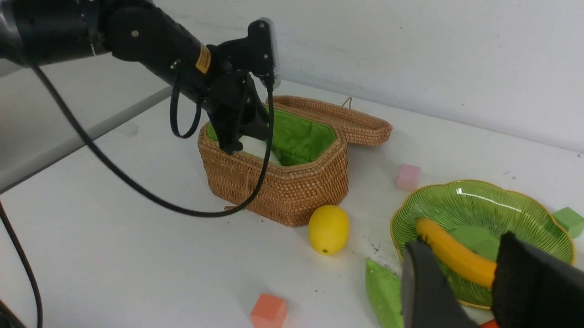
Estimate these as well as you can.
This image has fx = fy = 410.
Can you tell how far the spot at pixel column 90, row 93 is from the camera in centimeters? 118.3
How distant is the spot at pixel column 399, row 239 from the spot at pixel column 345, row 226 in centimeters? 8.7
Please tell me the depth of the spot at pixel column 168, row 261 as seen from the camera. Use centimeters. 69.2
Where along the depth axis is the spot at pixel column 345, row 226, counting from the camera in centimeters? 64.5
Let me check the distance from the spot at pixel column 90, row 93 to the spot at pixel column 534, row 208. Use centimeters. 113.8
